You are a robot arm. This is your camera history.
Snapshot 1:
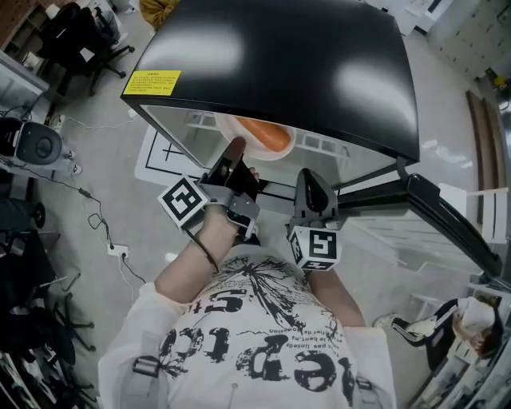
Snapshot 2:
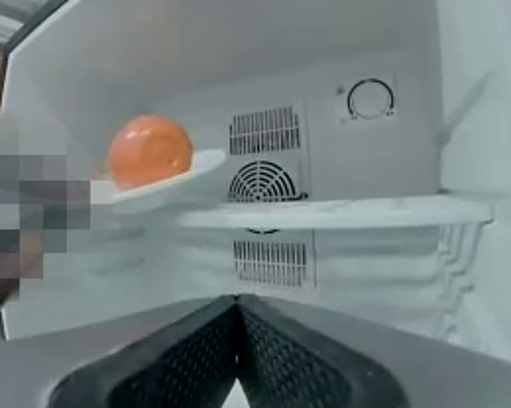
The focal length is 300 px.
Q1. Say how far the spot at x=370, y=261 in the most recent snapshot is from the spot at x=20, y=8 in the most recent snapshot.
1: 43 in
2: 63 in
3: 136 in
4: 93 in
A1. 3

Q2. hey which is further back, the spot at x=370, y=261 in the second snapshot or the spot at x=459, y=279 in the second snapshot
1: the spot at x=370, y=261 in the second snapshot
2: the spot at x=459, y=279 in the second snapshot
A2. 1

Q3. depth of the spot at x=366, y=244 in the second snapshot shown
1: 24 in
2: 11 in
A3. 2

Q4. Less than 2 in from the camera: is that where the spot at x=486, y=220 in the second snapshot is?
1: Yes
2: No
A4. 2

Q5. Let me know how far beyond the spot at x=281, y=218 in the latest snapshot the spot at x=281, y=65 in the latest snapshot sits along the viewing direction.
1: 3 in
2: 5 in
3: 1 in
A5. 2

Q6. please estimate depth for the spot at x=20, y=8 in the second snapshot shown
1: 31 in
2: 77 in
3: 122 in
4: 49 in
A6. 2

